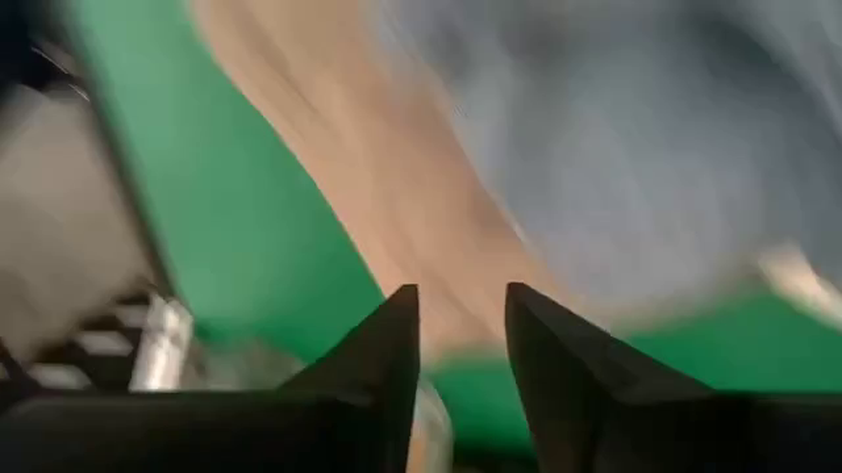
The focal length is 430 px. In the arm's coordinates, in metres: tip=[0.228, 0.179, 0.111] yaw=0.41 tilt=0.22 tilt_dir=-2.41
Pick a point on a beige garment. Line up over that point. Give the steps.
Beige garment: pixel (363, 129)
Spot straight below the gripper: (494, 180)
Error right in the picture ≈ -0.065 m
Error up in the picture ≈ 0.023 m
Picture right, in the arm's axes = (cos(yaw), sin(yaw)) = (cos(0.41), sin(0.41)) = (0.917, 0.399)
Picture up, in the arm's axes = (-sin(yaw), cos(yaw)) = (-0.399, 0.917)
Move = error right · picture right + error up · picture up = -0.065 · (0.917, 0.399) + 0.023 · (-0.399, 0.917) = (-0.069, -0.005) m
Target = tip + move = (0.228, 0.179) + (-0.069, -0.005) = (0.159, 0.174) m
Length of the move = √((-0.069)² + (-0.005)²) = 0.069 m
Lined up to begin with (within 0.02 m)? 0.069 ≥ 0.02, so no
